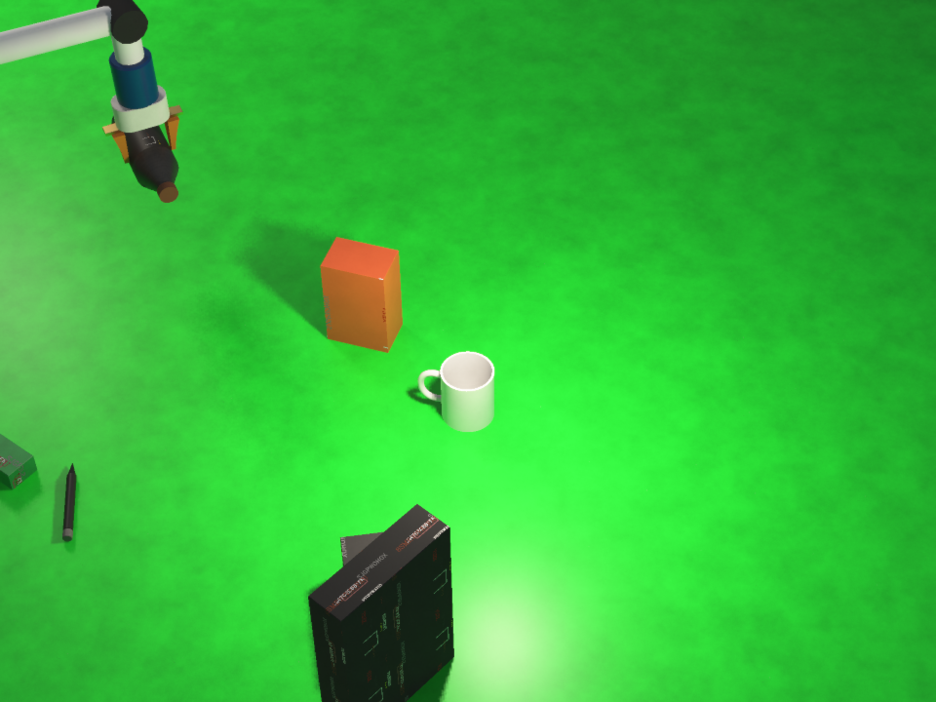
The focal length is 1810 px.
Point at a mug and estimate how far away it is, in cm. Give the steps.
Pixel: (464, 391)
Edge pixels: (446, 359), (484, 426)
Apparent span = sqrt((484 - 446)^2 + (426 - 359)^2) = 77 px
Physical span: about 11.4 cm
Distance from the camera = focal length * physical span / apparent span = 1810 * 11.4 / 77 = 268.0 cm
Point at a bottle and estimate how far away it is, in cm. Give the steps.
Pixel: (153, 162)
Edge pixels: (133, 173), (172, 155)
Apparent span = sqrt((172 - 133)^2 + (173 - 155)^2) = 43 px
Physical span: about 6.5 cm
Distance from the camera = focal length * physical span / apparent span = 1810 * 6.5 / 43 = 273.6 cm
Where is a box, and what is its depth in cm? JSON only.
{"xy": [386, 614], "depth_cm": 219.8}
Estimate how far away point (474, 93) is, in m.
3.246
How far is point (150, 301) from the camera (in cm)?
288.8
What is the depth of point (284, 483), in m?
2.626
